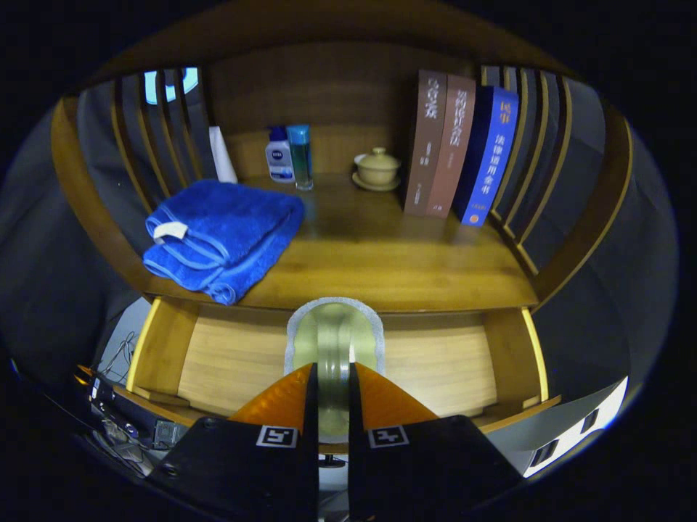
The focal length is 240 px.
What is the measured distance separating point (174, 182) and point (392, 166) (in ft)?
1.17

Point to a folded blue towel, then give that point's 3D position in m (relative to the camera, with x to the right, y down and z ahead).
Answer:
[221,240], at (-0.129, -0.026, 0.219)

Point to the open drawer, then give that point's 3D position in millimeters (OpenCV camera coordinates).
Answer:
[229,355], at (-176, 160, 295)

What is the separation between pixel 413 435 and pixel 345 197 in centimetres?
38.7

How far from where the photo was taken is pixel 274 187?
16.81 inches

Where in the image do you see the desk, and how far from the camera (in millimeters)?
[388,269], 273 millimeters

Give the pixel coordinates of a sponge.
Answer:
[335, 341]

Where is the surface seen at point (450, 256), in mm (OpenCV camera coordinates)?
(133, -8, 291)

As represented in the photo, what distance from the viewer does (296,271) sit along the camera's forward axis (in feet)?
0.88

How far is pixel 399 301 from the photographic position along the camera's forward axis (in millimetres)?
240

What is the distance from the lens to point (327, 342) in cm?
13.7

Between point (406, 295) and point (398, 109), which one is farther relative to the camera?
point (398, 109)

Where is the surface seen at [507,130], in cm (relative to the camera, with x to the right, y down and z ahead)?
(20.9, -19.7, 20.7)

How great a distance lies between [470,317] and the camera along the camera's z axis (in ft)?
1.12

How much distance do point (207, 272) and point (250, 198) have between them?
0.12 meters

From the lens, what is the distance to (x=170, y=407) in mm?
181

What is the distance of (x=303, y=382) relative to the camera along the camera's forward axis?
10.8 centimetres

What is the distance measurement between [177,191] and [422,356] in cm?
46.8

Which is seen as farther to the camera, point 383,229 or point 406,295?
point 383,229

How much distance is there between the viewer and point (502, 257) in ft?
0.95

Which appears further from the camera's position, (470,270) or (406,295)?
(470,270)
